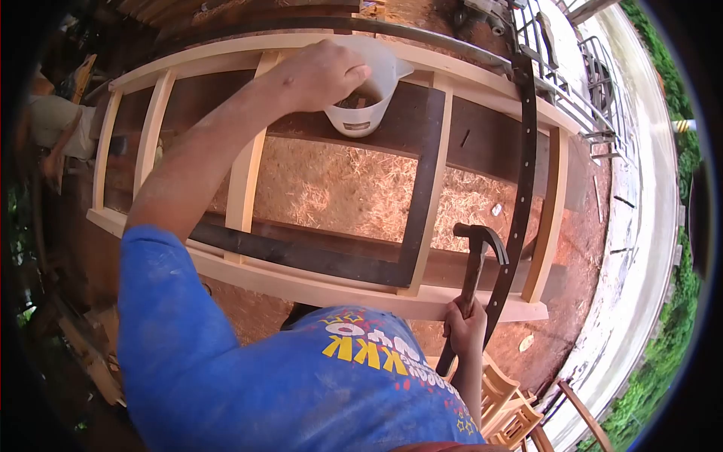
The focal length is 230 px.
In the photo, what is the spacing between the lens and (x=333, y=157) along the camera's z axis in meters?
1.309

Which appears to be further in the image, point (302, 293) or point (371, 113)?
point (302, 293)

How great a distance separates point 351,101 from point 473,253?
15.66 inches

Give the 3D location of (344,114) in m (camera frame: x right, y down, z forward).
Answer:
(-0.018, -0.169, 0.347)

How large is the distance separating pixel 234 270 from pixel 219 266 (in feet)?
0.134

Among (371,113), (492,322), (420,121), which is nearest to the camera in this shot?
(371,113)

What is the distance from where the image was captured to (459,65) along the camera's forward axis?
0.364 meters

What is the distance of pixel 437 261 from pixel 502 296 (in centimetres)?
18.0

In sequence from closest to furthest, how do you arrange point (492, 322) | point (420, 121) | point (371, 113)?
1. point (371, 113)
2. point (492, 322)
3. point (420, 121)

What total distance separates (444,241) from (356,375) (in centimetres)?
127.2

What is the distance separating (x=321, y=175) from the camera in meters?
1.306

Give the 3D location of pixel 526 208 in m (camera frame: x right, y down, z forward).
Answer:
(0.337, -0.021, 0.367)

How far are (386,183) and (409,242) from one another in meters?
0.957

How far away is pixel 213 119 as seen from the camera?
0.611 ft

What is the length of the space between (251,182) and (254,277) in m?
0.190

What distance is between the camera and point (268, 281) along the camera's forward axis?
418 mm

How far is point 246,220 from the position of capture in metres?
0.441

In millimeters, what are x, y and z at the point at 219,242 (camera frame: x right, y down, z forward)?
(-291, 49, 429)

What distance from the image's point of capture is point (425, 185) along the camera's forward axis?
1.344ft

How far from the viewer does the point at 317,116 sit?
497 mm

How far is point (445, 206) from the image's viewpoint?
1.321m

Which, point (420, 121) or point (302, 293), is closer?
point (302, 293)

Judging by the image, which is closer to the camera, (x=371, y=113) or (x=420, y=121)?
(x=371, y=113)
